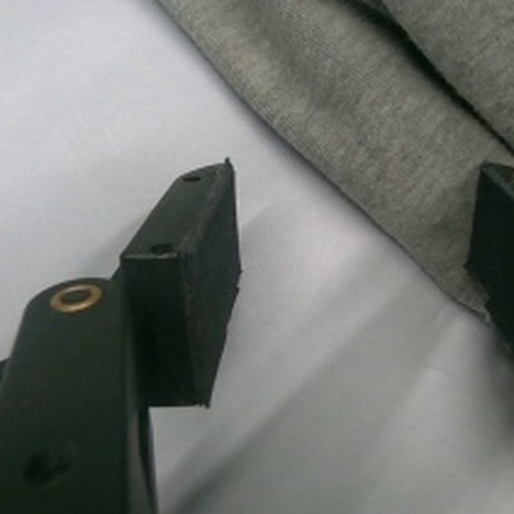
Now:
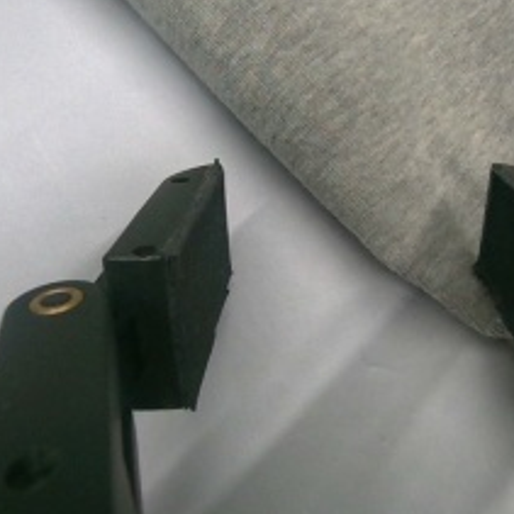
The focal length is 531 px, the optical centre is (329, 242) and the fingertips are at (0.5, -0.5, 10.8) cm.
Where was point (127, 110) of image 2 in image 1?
[144, 104]
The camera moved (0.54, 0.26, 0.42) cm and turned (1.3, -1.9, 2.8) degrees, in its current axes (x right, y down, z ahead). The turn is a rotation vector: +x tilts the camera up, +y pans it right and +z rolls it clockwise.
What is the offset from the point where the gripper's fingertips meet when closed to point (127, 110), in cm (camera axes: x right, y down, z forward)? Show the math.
Same point in image 1: (144, 104)
Lens distortion: small
With the camera's turn undone = (144, 104) rotated by (-1.3, 1.9, -2.8) degrees = (158, 127)
Shift in x = 158 - 127 = 31 px
Pixels from centre = 158 - 329 = -171 px
Depth = (focal length · move right - pixels from centre · move ahead) / shift = (531 · 0.54 - (-171) · 0.42) / 31 = (286.74 - (-71.82)) / 31 = 358.56 / 31 = 11.6 cm
Right of the camera = (x - centre x) · depth / focal length = (127 - 329) · 11.6 / 531 = -4.4 cm
Down from the camera = (y - centre y) · depth / focal length = (110 - 242) · 11.6 / 531 = -2.9 cm
Offset = (right, down, depth) - fingertips = (-4.4, -2.9, 11.6) - (0.5, -0.5, 10.8) = (-4.9, -2.4, 0.8) cm
Would the fingertips close on that exact spot? no
